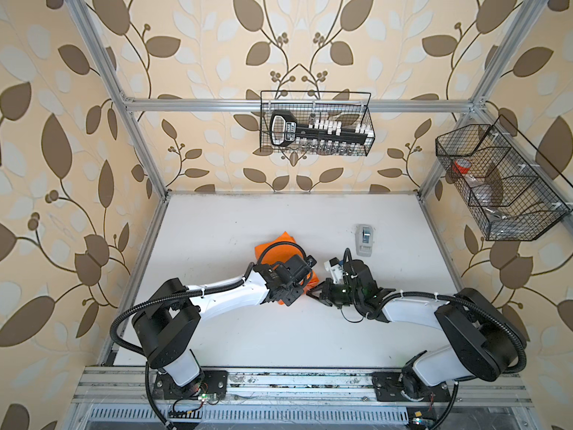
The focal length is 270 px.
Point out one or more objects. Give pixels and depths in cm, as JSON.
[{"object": "black tool set in basket", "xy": [284, 130], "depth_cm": 86.1}, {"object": "red capped item in basket", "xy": [461, 164], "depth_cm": 88.6}, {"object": "aluminium base rail", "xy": [109, 395], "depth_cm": 74.2}, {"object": "white tape dispenser", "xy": [364, 233], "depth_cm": 102.3}]
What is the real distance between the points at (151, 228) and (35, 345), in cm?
59.5
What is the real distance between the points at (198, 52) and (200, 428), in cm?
104.5
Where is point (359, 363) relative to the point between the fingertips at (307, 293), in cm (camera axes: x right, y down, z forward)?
14.1, 18.1, -8.1
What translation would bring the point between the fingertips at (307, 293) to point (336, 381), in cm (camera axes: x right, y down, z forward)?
6.7, 21.3, -11.5
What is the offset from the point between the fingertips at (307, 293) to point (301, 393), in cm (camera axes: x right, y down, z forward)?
-3.3, 23.6, -13.5
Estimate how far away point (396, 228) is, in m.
1.110
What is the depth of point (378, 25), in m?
0.768
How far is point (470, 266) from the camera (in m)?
0.975
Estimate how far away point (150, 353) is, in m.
0.446
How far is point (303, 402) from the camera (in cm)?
73.2
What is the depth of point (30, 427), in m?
0.616
